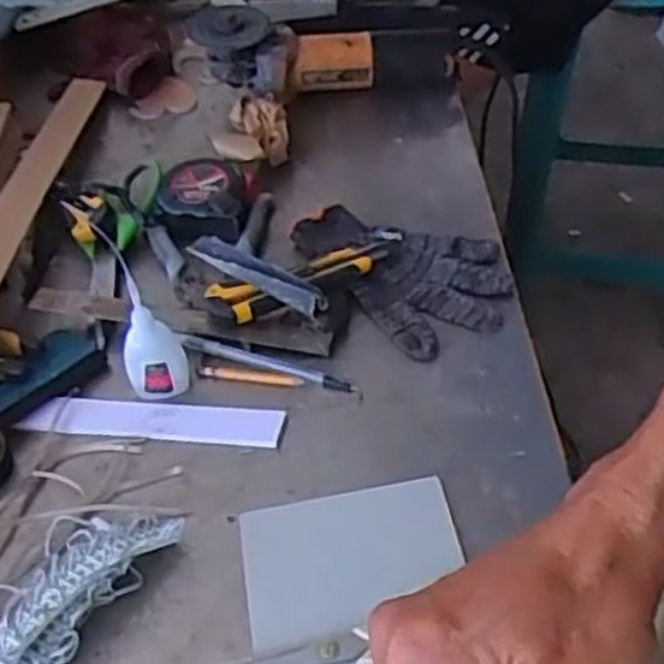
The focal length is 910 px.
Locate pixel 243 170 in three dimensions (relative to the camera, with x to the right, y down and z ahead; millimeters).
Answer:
(-83, -152, 849)

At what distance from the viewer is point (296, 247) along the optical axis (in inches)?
31.66

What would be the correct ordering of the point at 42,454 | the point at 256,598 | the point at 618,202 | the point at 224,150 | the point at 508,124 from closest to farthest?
the point at 256,598 < the point at 42,454 < the point at 224,150 < the point at 508,124 < the point at 618,202

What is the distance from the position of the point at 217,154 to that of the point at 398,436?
0.357 meters

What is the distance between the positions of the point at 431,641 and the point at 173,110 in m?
0.806

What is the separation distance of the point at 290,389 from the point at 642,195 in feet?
4.971

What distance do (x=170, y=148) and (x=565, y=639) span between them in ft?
2.500

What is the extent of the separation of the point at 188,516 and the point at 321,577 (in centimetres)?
10.3

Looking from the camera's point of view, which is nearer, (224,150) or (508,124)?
(224,150)

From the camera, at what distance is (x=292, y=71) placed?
36.74 inches

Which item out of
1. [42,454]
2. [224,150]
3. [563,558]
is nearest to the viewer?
[563,558]

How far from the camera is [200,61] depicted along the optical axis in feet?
3.427

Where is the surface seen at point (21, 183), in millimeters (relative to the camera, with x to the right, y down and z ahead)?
(-298, -143, 866)

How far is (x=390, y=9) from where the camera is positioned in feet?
3.442

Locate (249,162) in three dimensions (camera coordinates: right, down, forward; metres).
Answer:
(-0.078, -0.159, 0.854)

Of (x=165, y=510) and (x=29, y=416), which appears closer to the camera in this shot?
(x=165, y=510)

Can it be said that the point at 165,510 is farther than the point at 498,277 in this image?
No

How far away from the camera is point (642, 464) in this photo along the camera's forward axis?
313 millimetres

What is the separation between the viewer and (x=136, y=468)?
2.146ft

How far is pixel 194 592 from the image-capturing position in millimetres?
589

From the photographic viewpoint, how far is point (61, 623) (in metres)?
0.553

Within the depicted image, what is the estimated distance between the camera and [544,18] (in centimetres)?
129.6

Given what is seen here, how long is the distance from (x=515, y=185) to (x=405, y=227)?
99.6 cm
